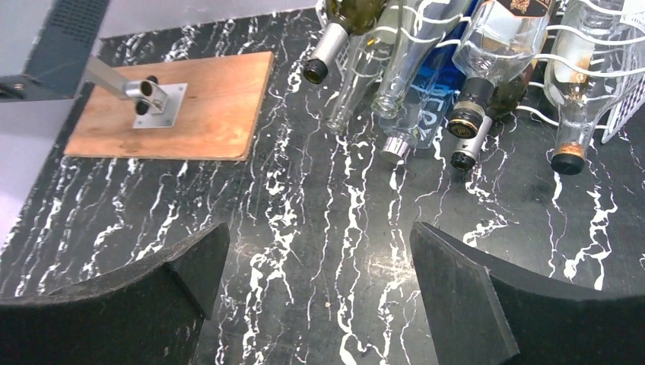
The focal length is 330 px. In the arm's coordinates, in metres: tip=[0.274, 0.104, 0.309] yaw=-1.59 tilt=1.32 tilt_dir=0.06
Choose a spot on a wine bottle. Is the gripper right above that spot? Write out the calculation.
Wine bottle: pixel (504, 36)
Spot straight below the gripper: (393, 296)
Gap right in the image: about 0.146 m
Gap up in the image: about 0.210 m
Image right, in the arm's axes = (cos(yaw), sin(yaw)) = (cos(-1.59), sin(-1.59)) = (-0.019, -1.000)
Image up, in the arm's axes = (-sin(yaw), cos(yaw)) = (1.000, -0.019)
Move = gap right * image right + gap up * image up = 0.146 * (-0.019, -1.000) + 0.210 * (1.000, -0.019) = (0.207, -0.150) m
New position = tip + move = (0.274, 0.104) + (0.207, -0.150) = (0.481, -0.046) m
Length of the move = sqrt(0.207^2 + (-0.150)^2) = 0.256 m
Lined up (within 0.02 m)? 0.256 >= 0.02, so no
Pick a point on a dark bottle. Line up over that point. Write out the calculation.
Dark bottle: pixel (509, 94)
Spot straight below the gripper: (393, 296)
Gap right in the image: about 0.170 m
Gap up in the image: about 0.218 m
Image right, in the arm's axes = (cos(yaw), sin(yaw)) = (cos(-1.59), sin(-1.59)) = (-0.019, -1.000)
Image up, in the arm's axes = (-sin(yaw), cos(yaw)) = (1.000, -0.019)
Move = gap right * image right + gap up * image up = 0.170 * (-0.019, -1.000) + 0.218 * (1.000, -0.019) = (0.215, -0.174) m
New position = tip + move = (0.274, 0.104) + (0.215, -0.174) = (0.489, -0.070) m
Length of the move = sqrt(0.215^2 + (-0.174)^2) = 0.277 m
Already lined up (within 0.02 m)? 0.277 >= 0.02, so no
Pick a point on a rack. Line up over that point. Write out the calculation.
Rack: pixel (627, 106)
Spot straight below the gripper: (393, 296)
Gap right in the image: about 0.291 m
Gap up in the image: about 0.189 m
Image right, in the arm's axes = (cos(yaw), sin(yaw)) = (cos(-1.59), sin(-1.59)) = (-0.019, -1.000)
Image up, in the arm's axes = (-sin(yaw), cos(yaw)) = (1.000, -0.019)
Move = gap right * image right + gap up * image up = 0.291 * (-0.019, -1.000) + 0.189 * (1.000, -0.019) = (0.183, -0.295) m
New position = tip + move = (0.274, 0.104) + (0.183, -0.295) = (0.457, -0.191) m
Length of the move = sqrt(0.183^2 + (-0.295)^2) = 0.347 m
Already lined up (within 0.02 m)? 0.347 >= 0.02, so no
